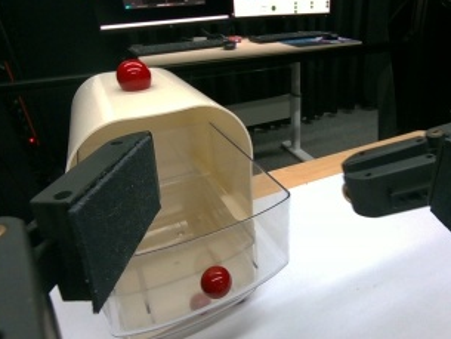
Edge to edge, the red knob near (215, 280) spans 1.6 centimetres.
